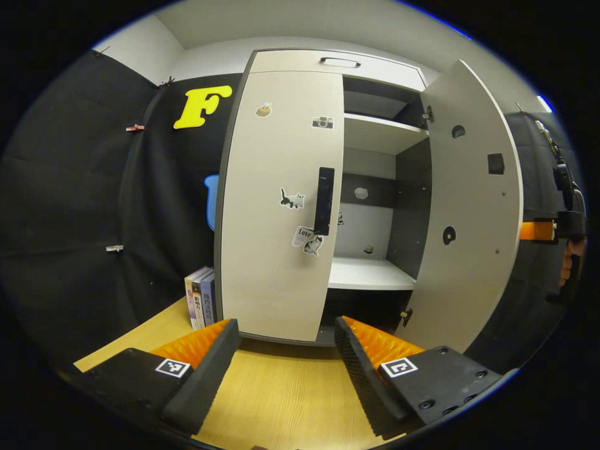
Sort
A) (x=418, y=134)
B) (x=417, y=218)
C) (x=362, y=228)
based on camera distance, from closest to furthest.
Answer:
1. (x=418, y=134)
2. (x=417, y=218)
3. (x=362, y=228)

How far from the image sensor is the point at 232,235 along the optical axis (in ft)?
1.426

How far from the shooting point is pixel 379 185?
2.275ft

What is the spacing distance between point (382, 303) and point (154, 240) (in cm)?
108.9

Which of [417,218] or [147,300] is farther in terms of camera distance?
[147,300]

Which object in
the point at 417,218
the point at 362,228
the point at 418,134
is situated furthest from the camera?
the point at 362,228

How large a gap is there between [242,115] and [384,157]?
1.754ft

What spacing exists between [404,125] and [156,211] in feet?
3.587

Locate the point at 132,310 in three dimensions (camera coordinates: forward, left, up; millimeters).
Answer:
(720, 927, -545)

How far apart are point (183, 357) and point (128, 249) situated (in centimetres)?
108.5

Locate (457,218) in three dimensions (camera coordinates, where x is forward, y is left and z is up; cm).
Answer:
(30.6, -31.5, 1.6)

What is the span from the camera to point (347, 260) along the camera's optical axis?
0.681m

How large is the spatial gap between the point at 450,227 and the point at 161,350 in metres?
0.475

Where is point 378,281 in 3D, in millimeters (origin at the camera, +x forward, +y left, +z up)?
(470, -205, -164)

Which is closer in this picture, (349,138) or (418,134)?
(418,134)

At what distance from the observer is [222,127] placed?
804 millimetres

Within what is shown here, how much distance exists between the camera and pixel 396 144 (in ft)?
1.817

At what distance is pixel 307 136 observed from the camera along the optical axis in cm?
40.4

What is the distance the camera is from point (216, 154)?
2.685ft

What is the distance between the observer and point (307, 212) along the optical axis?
1.376ft

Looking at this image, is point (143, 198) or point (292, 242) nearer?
point (292, 242)

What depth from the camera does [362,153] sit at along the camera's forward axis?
0.699 meters

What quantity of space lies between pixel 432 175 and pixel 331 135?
27.1 centimetres
